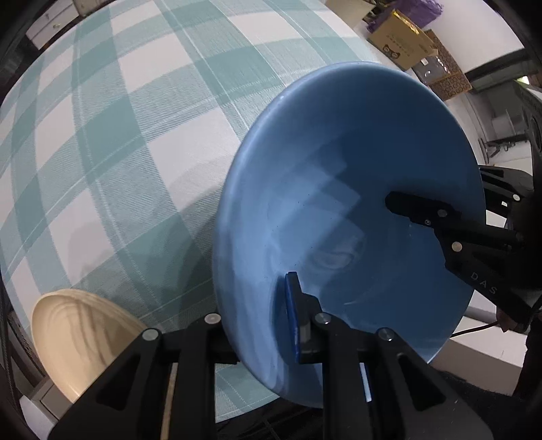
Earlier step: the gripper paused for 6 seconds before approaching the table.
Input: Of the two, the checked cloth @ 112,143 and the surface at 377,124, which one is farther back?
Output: The checked cloth @ 112,143
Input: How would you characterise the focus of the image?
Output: Mostly clear, with slight softness
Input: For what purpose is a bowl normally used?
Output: Holding or serving food
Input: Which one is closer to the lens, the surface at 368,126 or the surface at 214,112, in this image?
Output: The surface at 368,126
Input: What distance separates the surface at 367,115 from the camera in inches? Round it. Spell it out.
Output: Three inches
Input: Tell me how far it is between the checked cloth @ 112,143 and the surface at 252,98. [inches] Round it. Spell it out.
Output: Six inches
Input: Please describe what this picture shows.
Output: A black robotic gripper is at a large blue bowl above a table with a checked cloth, with part of a pale, rounded object visible at the lower left.
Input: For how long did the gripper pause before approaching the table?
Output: The gripper paused for 6 seconds.
